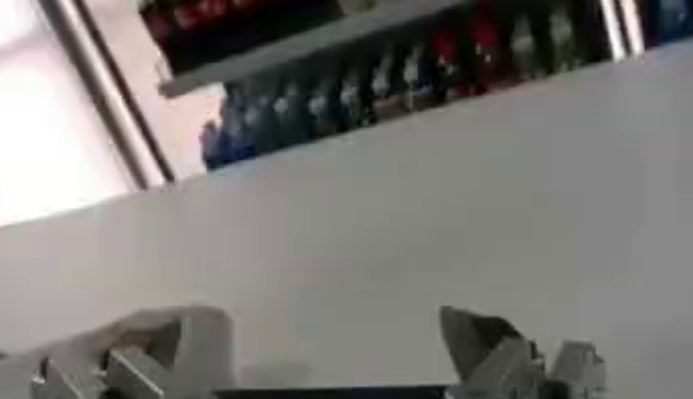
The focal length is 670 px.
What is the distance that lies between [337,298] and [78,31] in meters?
2.125

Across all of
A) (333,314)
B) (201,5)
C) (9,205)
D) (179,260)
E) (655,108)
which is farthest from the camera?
(9,205)

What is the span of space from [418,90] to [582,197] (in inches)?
39.35

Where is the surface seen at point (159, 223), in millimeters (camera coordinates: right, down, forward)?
(-173, 22, 606)

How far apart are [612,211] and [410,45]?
3.833 ft

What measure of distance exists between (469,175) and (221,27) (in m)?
1.091

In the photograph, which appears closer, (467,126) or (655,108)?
(655,108)

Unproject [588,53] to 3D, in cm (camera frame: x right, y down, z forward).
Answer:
(44.9, -27.3, 128.3)

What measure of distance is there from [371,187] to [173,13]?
108.2cm

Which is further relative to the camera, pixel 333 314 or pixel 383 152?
pixel 383 152

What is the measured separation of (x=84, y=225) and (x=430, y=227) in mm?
413

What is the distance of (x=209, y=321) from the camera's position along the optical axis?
41.4 centimetres

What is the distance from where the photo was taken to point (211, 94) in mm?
2190

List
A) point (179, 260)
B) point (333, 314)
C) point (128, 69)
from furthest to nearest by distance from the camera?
point (128, 69)
point (179, 260)
point (333, 314)

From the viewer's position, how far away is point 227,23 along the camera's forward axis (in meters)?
1.424

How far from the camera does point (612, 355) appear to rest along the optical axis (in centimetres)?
28.8

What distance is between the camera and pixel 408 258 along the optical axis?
405 millimetres

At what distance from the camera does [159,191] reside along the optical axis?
2.251ft

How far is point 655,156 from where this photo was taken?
402 mm

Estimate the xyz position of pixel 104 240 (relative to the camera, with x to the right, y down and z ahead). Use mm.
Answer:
(-230, 38, 621)

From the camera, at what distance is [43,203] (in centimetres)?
270.0

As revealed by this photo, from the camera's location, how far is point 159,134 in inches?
92.29

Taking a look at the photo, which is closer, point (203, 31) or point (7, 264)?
point (7, 264)
